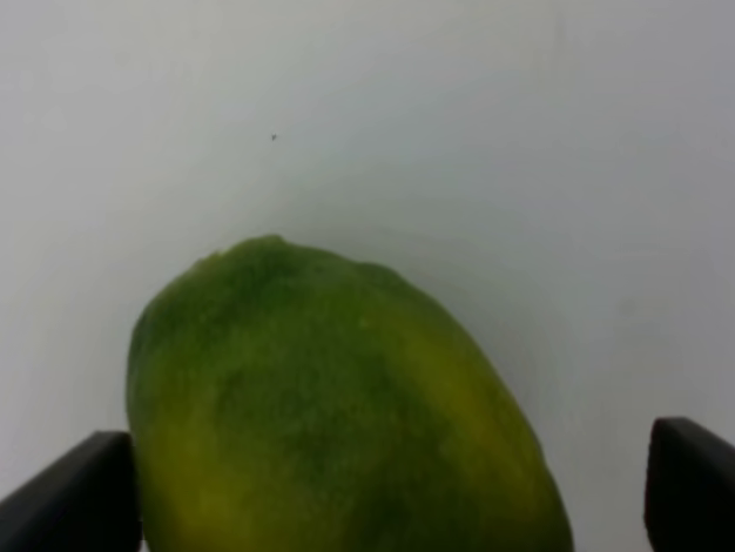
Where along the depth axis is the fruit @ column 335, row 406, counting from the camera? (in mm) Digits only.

94

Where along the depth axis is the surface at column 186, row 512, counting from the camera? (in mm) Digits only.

95

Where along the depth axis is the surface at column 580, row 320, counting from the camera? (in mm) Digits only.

156

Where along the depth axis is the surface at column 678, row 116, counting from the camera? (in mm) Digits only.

152

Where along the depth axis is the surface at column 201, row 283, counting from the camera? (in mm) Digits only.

108

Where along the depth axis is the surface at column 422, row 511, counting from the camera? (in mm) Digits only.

92

